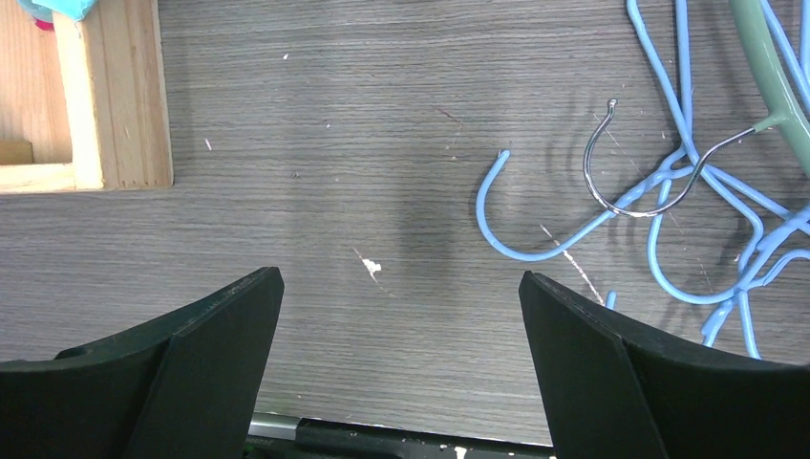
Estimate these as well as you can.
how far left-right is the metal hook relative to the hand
right: 0.150 meters
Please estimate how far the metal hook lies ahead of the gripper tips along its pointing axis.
0.063 meters
